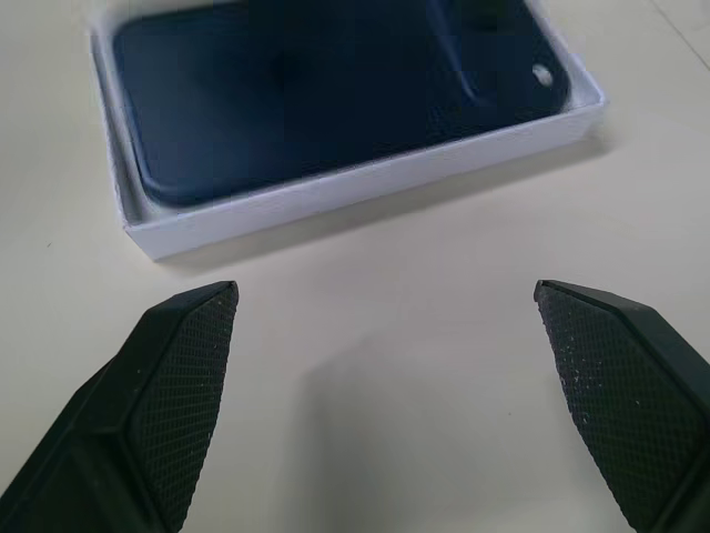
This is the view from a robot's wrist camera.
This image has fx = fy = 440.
From this vantage point, how far off is the point at (574, 408)?
approximately 85 mm
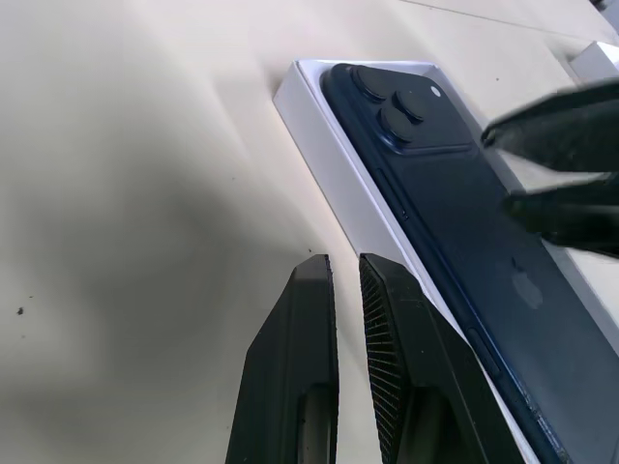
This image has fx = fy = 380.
From this vantage point, how far off is the point at (415, 441)?
approximately 60 mm
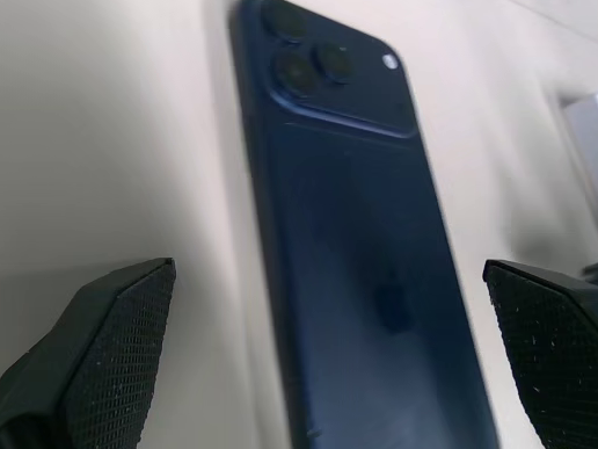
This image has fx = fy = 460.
From this vantage point, how far off is the point at (405, 432)?
approximately 130 mm
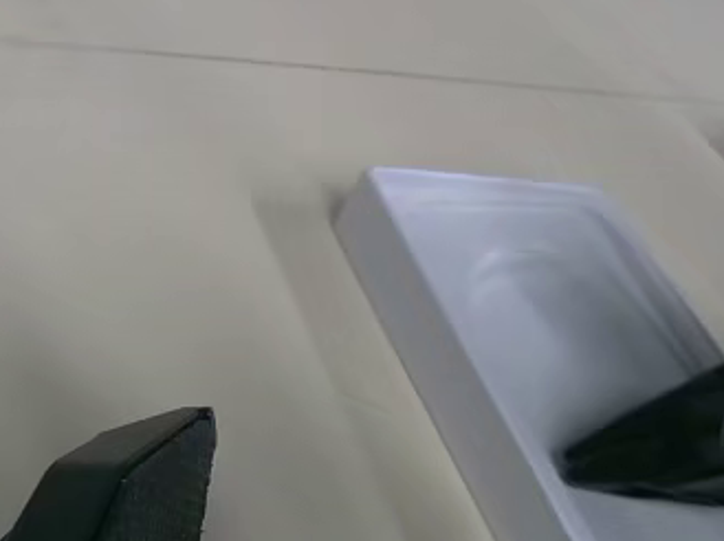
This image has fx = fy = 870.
From this vantage point, how far off is the point at (476, 396)?
approximately 196 mm
